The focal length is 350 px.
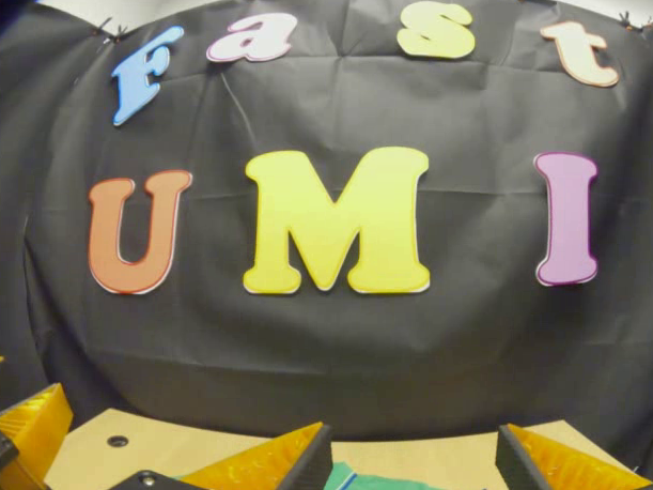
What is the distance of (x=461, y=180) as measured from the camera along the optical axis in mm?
620

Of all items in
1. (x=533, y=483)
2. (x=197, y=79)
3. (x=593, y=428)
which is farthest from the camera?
(x=197, y=79)

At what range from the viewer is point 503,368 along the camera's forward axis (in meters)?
0.569

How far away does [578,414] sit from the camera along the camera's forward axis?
0.524 meters

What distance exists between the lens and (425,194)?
0.628m

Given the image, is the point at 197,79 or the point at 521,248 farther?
the point at 197,79

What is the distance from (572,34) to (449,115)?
54.5 centimetres

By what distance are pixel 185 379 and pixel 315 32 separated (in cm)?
96.2

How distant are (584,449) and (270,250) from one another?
2.456ft

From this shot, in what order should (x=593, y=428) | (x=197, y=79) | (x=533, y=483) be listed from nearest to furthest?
1. (x=533, y=483)
2. (x=593, y=428)
3. (x=197, y=79)

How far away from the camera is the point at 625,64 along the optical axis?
1.811 feet

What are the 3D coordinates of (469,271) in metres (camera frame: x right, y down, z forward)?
(0.262, 0.053, 0.591)

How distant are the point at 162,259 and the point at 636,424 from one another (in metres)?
1.210

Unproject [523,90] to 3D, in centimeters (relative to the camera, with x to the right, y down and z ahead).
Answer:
(41.9, -42.6, 62.6)

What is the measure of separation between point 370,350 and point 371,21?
88.2 cm

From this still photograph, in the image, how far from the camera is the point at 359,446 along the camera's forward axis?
55.7 cm

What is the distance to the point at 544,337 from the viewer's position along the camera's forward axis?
559mm

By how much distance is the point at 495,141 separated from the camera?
62.1 cm

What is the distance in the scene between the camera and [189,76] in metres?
0.763

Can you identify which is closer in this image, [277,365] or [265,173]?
[277,365]

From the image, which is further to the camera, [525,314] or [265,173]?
[265,173]

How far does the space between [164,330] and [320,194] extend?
0.459 metres

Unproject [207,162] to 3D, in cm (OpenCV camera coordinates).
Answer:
(-27.0, -20.7, 71.3)
